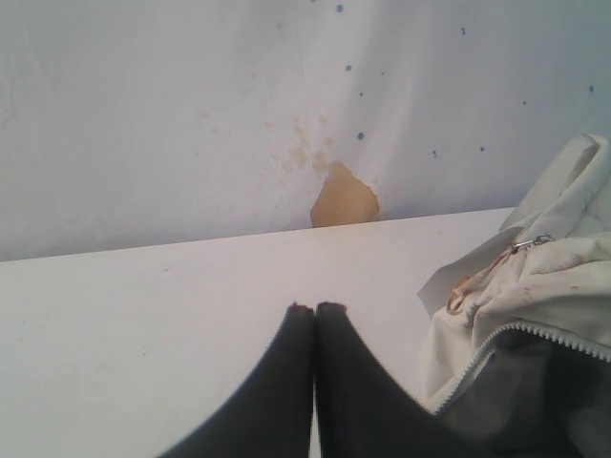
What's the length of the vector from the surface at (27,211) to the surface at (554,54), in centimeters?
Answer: about 88.1 centimeters
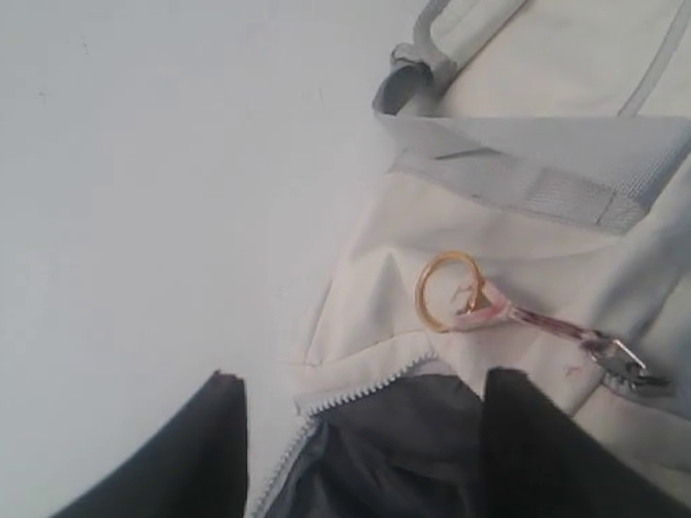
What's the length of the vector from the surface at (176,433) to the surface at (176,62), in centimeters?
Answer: about 31.7 centimeters
